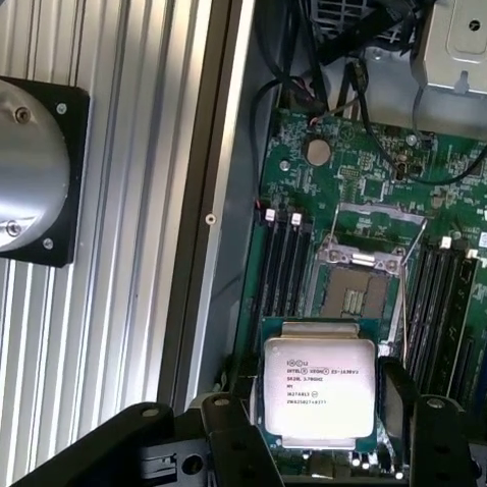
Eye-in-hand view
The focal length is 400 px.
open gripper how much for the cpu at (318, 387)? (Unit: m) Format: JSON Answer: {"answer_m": 0.039}
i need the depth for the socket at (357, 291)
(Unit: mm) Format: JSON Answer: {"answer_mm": 322}
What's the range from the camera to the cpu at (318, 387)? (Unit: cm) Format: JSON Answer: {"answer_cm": 13.8}
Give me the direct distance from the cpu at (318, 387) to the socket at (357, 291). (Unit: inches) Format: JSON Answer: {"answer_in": 7.5}
